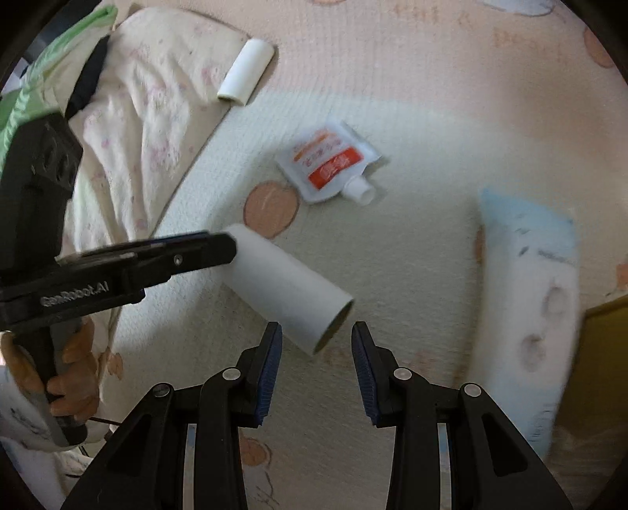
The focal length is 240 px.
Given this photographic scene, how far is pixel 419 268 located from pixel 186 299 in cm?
19.3

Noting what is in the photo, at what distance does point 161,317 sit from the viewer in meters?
0.20

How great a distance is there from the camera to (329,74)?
0.21 meters

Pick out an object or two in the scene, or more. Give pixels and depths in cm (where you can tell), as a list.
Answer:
- rumpled cream quilt [149, 98]: 19.7 cm
- brown cardboard box [605, 353]

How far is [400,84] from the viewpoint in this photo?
18.2cm

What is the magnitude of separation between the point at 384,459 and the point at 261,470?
0.330ft

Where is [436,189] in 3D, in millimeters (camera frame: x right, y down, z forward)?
(92, -59, 161)

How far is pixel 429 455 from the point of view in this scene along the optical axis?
0.04 metres

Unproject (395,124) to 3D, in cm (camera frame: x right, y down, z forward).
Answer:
(7.2, -12.7, 18.2)

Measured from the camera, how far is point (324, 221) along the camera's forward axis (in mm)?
180

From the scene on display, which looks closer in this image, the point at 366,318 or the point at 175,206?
the point at 366,318

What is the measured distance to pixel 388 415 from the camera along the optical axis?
6.5 centimetres

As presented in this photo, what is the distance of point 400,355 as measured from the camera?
0.472 feet

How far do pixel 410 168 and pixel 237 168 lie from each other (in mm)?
159

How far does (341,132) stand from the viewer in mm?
188

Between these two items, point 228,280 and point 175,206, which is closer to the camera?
point 228,280

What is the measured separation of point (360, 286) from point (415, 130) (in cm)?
14.6
